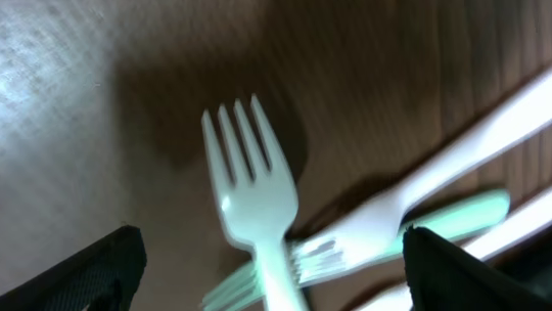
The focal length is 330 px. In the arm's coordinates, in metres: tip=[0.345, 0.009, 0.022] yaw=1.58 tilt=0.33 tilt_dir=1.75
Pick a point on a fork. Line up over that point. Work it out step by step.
Fork: at (255, 196)
Spot straight below the gripper: (253, 214)
Gap right in the image ≈ 0.002 m
Gap up in the image ≈ 0.005 m
Image right, in the arm's axes = (cos(yaw), sin(yaw)) = (cos(1.58), sin(1.58)) = (-0.009, 1.000)
Image up, in the arm's axes = (-sin(yaw), cos(yaw)) = (-1.000, -0.009)
Move = gap right × image right + gap up × image up = 0.002 × (-0.009, 1.000) + 0.005 × (-1.000, -0.009) = (-0.005, 0.002) m
Target = tip + move = (0.345, 0.009) + (-0.005, 0.002) = (0.340, 0.011) m
Distance to move = √((-0.005)² + 0.002²) = 0.005 m
Lined up before moving (within 0.02 m)? 0.005 < 0.02, so yes
